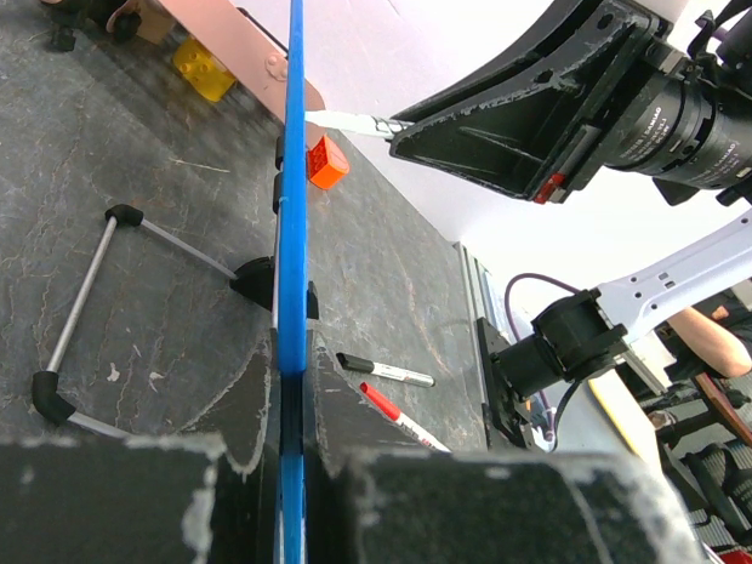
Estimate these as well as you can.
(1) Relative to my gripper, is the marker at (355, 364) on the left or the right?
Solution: Right
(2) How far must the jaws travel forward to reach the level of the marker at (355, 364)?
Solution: 5 inches
